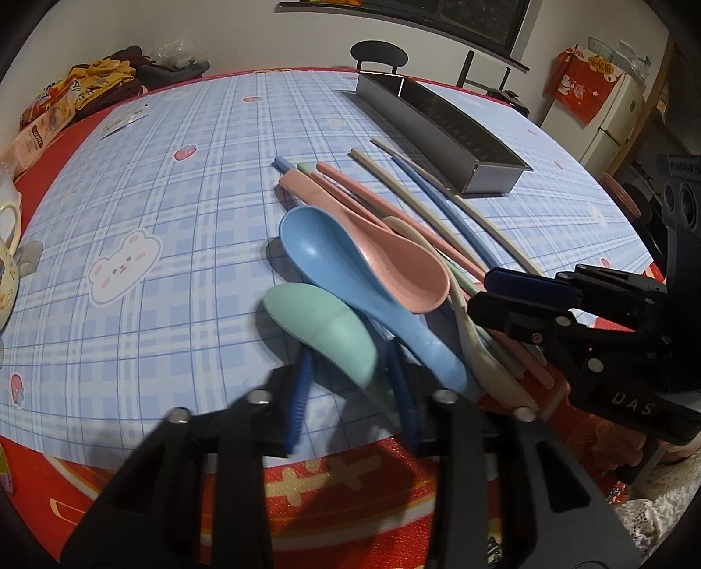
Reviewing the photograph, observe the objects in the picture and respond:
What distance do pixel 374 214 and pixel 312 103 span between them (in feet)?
0.79

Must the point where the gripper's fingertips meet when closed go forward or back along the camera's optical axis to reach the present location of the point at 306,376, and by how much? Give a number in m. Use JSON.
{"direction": "back", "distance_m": 0.033}

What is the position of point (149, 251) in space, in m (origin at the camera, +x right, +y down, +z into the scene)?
(-0.138, -0.020, 0.146)

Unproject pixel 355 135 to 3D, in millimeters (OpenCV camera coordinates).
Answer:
(5, -159, 265)

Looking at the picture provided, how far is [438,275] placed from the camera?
0.14 meters

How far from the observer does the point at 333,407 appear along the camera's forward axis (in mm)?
117

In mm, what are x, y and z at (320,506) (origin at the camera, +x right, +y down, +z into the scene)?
(-13, 102, 89)

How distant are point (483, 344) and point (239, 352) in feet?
0.45

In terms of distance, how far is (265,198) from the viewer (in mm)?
187

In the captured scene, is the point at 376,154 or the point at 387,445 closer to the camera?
the point at 387,445

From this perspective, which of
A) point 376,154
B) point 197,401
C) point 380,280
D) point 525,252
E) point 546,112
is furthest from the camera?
point 546,112

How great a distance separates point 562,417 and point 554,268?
0.458ft

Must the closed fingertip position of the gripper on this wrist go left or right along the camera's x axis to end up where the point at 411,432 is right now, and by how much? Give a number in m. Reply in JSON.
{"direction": "right", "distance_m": 0.018}

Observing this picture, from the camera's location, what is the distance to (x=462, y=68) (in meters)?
1.11

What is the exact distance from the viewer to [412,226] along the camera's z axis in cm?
18.1

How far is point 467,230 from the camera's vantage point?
7.78 inches

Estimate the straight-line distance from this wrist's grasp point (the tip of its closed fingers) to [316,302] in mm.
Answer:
30

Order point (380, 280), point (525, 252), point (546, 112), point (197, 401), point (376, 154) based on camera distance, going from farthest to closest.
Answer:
point (546, 112), point (376, 154), point (525, 252), point (380, 280), point (197, 401)

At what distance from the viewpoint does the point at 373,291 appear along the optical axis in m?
0.14

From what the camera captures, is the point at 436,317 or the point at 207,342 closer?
the point at 207,342

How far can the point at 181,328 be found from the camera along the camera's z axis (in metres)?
0.12

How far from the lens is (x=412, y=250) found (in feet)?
0.49

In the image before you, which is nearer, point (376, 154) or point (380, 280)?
point (380, 280)

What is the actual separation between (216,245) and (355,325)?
105 mm

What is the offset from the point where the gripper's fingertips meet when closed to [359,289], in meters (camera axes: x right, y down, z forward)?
(0.005, -0.030, 0.009)

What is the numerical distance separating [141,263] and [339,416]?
15.6cm

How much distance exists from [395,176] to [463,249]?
9.3 centimetres
